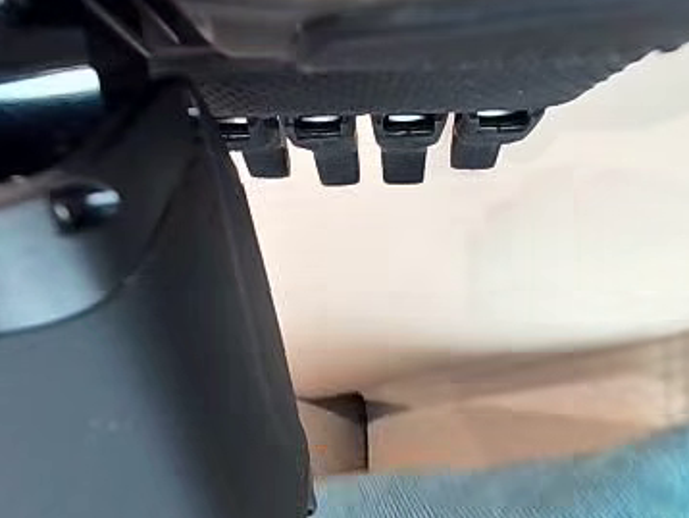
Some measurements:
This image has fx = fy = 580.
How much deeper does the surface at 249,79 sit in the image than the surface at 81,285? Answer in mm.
22 millimetres
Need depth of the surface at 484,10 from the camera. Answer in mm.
50 millimetres
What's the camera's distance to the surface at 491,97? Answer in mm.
78 millimetres
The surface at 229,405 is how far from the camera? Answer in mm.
63 millimetres
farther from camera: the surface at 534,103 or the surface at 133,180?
The surface at 534,103
